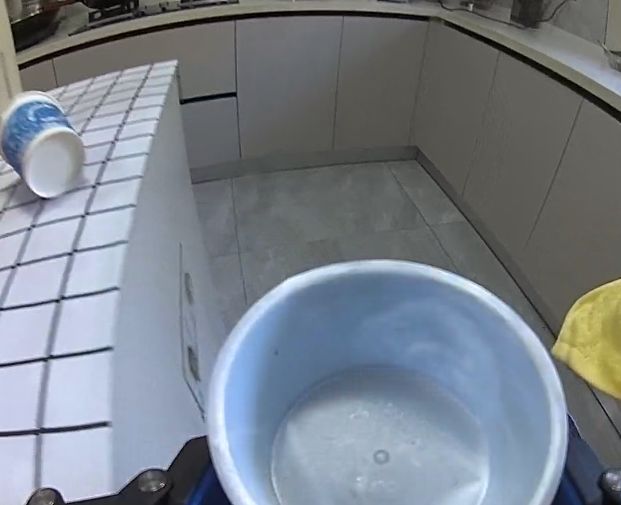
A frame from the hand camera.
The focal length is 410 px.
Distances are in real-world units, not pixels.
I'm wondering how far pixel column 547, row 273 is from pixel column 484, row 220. 0.39 meters
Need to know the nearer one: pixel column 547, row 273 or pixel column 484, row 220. pixel column 547, row 273
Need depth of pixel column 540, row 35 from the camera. 1.33 meters
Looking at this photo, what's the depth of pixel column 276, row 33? 1.46 meters
